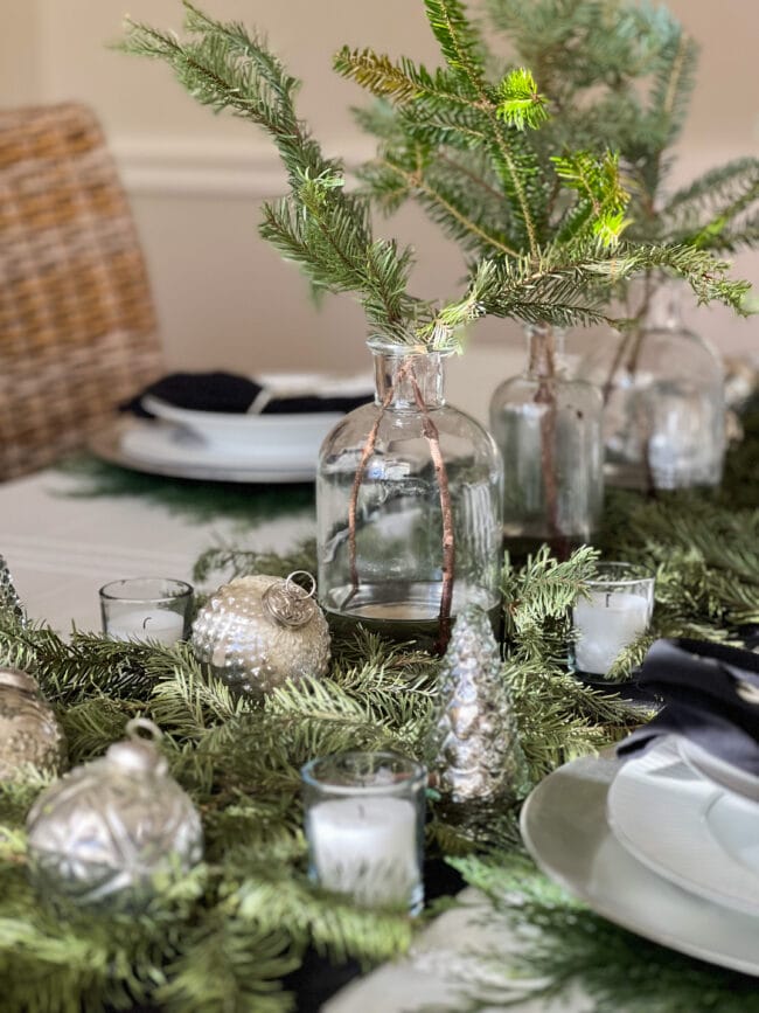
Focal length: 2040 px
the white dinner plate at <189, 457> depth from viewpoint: 1.77 meters
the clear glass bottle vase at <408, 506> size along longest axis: 0.18 meters
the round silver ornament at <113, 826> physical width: 0.08 meters
